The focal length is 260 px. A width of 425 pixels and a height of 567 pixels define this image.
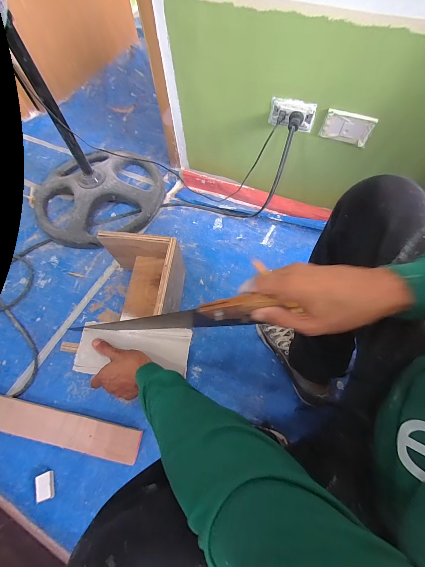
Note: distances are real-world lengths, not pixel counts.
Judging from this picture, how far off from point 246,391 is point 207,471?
0.476m

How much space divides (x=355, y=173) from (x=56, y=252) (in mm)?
980

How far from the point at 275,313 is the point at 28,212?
1031 mm

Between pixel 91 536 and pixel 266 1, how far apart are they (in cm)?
89.2

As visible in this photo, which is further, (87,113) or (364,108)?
(87,113)

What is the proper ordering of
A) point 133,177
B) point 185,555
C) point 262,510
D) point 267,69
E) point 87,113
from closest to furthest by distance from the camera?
point 262,510 → point 185,555 → point 267,69 → point 133,177 → point 87,113

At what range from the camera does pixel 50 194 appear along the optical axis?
95.1 cm

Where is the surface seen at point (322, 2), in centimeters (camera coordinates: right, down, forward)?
(21.3, -54.3, 49.4)

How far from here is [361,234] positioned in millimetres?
398

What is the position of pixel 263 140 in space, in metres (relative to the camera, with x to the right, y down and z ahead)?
(0.160, -0.453, 0.810)

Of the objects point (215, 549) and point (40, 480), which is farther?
point (40, 480)

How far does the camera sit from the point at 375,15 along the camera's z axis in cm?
48.7

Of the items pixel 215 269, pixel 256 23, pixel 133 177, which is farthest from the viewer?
pixel 133 177

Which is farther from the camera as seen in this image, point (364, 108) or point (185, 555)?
point (364, 108)

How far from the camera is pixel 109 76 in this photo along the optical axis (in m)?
1.292

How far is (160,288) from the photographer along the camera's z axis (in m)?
0.598

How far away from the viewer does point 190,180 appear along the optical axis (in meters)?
0.978

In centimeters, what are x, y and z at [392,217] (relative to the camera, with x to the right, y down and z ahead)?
(26.9, -9.8, 38.1)

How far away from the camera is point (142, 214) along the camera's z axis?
88.8cm

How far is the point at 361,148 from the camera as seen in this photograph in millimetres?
683

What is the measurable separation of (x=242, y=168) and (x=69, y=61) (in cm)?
111.8

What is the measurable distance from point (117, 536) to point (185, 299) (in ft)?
1.951

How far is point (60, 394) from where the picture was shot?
682mm
